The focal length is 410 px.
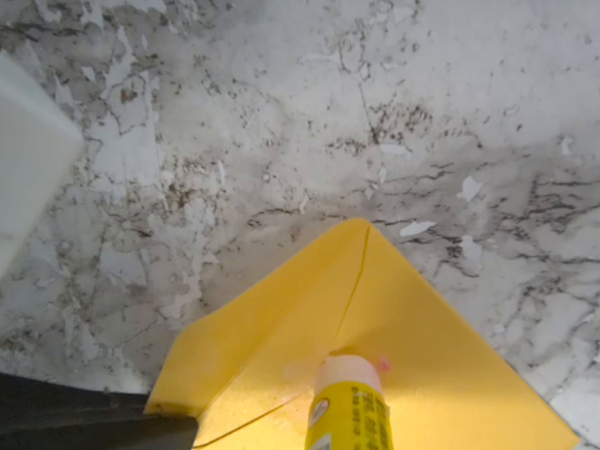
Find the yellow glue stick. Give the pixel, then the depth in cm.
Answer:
(346, 433), 8.6 cm

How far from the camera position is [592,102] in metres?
0.133

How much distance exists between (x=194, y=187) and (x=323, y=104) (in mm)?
50

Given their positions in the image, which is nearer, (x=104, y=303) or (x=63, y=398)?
(x=63, y=398)

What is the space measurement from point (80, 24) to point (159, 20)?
2.5 cm

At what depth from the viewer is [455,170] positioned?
13.7cm

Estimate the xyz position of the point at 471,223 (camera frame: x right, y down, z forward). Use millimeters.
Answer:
(60, 0, 138)

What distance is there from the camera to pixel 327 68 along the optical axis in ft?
0.458

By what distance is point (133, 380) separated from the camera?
0.492 ft

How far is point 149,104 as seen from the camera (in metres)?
0.145

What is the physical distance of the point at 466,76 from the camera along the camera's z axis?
0.136m

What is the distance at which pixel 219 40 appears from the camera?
142mm

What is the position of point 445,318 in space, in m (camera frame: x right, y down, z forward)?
(0.048, 0.029, 0.128)

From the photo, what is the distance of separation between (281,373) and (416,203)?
70 millimetres

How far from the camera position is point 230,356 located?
0.132 m

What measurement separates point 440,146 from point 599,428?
0.114 meters
